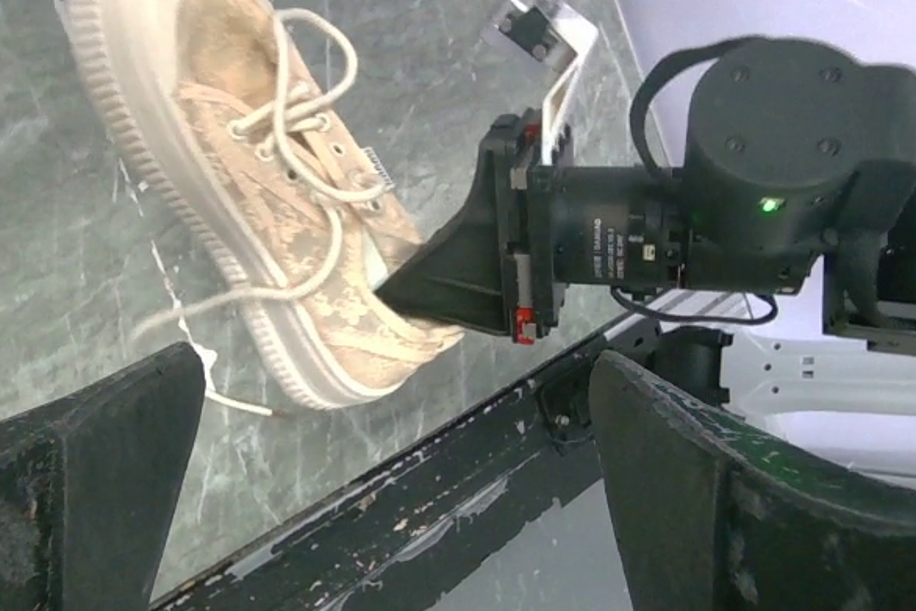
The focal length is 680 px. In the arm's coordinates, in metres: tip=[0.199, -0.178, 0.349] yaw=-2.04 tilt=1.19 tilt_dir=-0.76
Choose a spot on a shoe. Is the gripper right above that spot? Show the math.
Shoe: pixel (210, 99)
Spot straight below the gripper: (96, 390)
Gap right in the image ≈ -0.005 m (measured parallel to the ground, though from here the point appears right of the landing spot)
Gap up in the image ≈ 0.115 m
Image right, in the arm's axes = (cos(yaw), sin(yaw)) = (cos(-2.04), sin(-2.04)) = (-0.452, -0.892)
Image up, in the arm's axes = (-sin(yaw), cos(yaw)) = (0.892, -0.452)
Move = gap right × image right + gap up × image up = -0.005 × (-0.452, -0.892) + 0.115 × (0.892, -0.452) = (0.105, -0.048) m
Goal = tip + move = (0.199, -0.178) + (0.105, -0.048) = (0.304, -0.226) m
Distance to move = √(0.105² + (-0.048)²) = 0.115 m
Lined up (within 0.02 m)? 0.115 ≥ 0.02, so no
